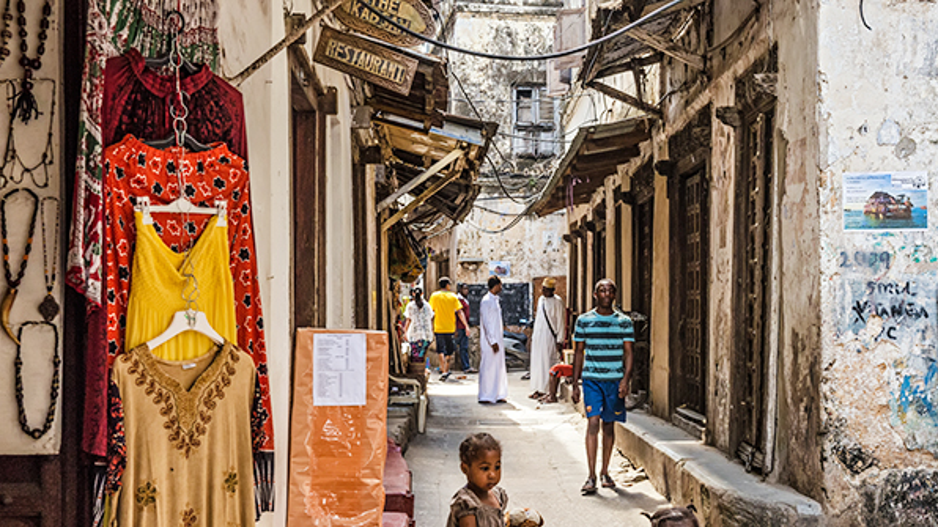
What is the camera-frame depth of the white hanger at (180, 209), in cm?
270.1
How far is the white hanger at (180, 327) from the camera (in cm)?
268.8
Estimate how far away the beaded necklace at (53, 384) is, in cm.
241.2
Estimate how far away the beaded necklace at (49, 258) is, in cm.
240.4
